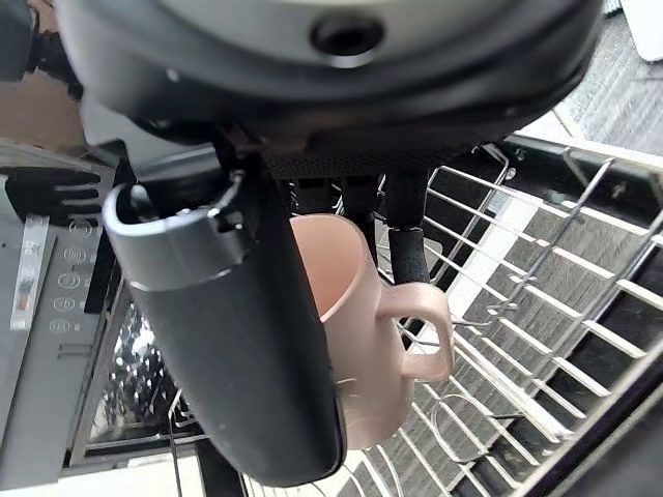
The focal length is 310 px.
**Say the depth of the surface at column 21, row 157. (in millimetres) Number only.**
222

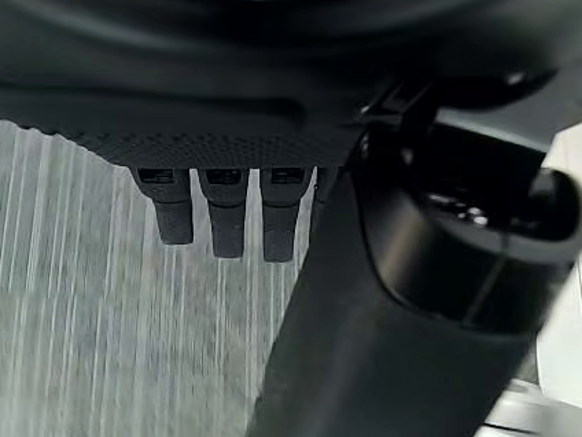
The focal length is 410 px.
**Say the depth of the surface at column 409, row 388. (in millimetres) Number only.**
66

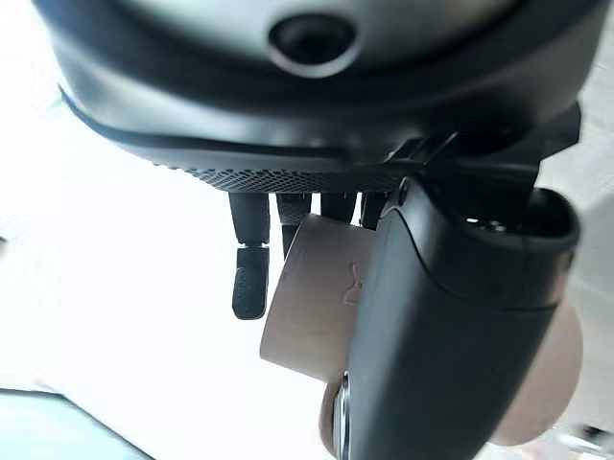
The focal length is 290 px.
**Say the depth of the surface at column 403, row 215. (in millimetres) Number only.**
67

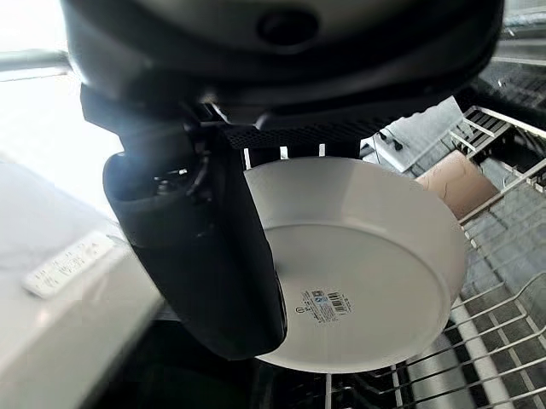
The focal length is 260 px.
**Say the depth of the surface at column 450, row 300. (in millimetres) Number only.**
118

